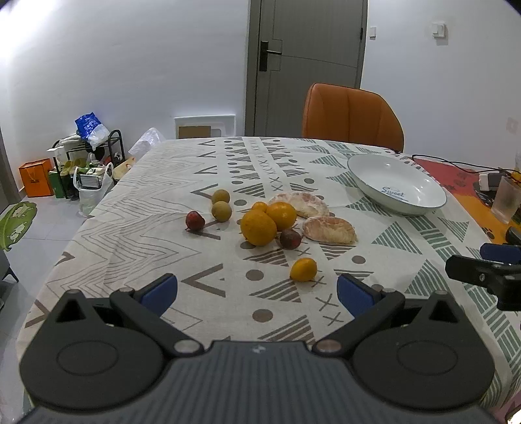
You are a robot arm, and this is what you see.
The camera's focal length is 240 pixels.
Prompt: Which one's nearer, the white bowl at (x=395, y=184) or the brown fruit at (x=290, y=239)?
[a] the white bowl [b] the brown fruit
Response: b

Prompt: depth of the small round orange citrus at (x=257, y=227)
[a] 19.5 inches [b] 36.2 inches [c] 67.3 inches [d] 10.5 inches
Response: d

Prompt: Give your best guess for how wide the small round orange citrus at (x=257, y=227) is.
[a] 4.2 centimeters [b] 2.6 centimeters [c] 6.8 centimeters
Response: a

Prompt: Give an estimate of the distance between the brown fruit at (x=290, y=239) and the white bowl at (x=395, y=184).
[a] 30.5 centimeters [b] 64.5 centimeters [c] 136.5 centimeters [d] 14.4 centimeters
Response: a

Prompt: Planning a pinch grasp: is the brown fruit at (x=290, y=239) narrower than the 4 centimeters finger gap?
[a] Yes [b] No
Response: a

